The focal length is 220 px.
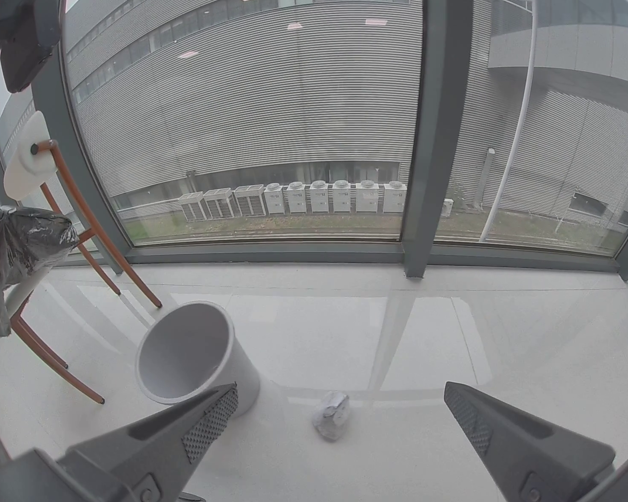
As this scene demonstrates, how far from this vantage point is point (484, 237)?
29.69 inches

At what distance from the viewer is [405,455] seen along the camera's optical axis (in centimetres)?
32.7

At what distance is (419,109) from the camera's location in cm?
53.0

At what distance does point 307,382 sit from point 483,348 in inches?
20.23

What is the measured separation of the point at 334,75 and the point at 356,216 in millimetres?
469

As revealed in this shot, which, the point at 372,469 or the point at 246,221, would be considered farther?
the point at 246,221

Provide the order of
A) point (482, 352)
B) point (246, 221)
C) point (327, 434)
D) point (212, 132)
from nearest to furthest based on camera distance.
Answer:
point (327, 434) < point (482, 352) < point (212, 132) < point (246, 221)

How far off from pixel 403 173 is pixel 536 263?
0.737m

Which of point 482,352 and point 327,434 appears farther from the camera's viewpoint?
point 482,352

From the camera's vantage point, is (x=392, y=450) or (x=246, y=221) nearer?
(x=392, y=450)

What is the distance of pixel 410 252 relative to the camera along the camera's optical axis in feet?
2.241

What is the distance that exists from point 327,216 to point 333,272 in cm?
20.9

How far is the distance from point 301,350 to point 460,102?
0.753 m

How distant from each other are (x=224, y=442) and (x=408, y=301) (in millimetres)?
662

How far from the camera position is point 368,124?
24.10 inches

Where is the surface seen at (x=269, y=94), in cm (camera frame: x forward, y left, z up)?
(59.8, 14.1, 47.1)

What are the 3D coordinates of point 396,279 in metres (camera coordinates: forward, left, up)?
(0.742, -0.293, -0.097)

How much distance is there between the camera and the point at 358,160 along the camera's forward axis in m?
0.685

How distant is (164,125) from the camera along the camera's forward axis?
672 millimetres

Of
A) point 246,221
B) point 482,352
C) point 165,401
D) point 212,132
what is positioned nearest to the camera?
point 165,401

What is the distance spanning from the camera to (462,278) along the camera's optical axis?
699 mm

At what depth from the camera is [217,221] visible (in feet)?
2.993

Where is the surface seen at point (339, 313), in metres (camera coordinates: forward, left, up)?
(0.664, -0.077, -0.193)
